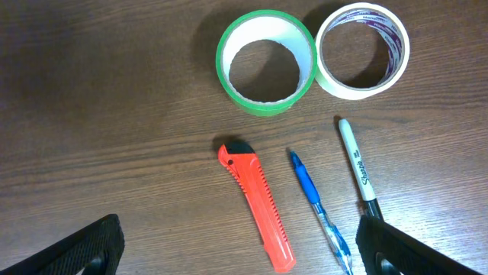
* **the blue pen distance to camera:** 10 in
* **Euclidean distance to the green tape roll near x=267, y=24 from fingertips:** 8 in
* **horizontal and vertical TCP correction for the blue pen:** 4 in right, 5 in down
* **pre-approach TCP alignment for the white tape roll near x=367, y=14:** 5 in right, 3 in up
* **end effector advance needed to reach the orange box cutter:** 6 in
